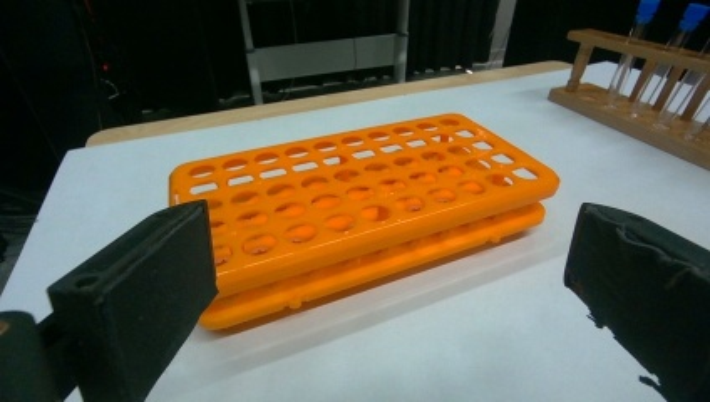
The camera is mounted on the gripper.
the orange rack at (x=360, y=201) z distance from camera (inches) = 8.7
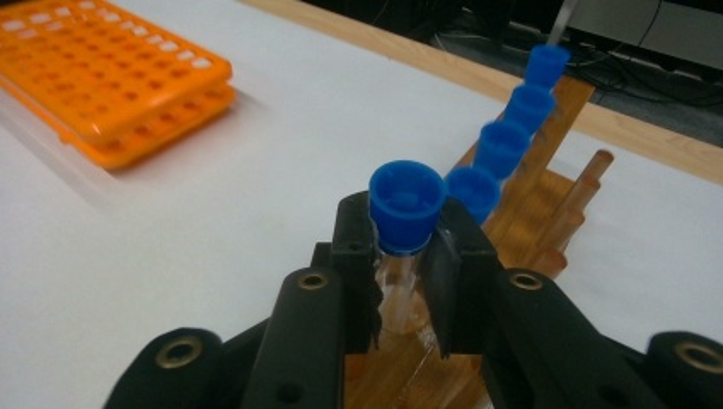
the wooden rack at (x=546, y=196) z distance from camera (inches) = 10.2
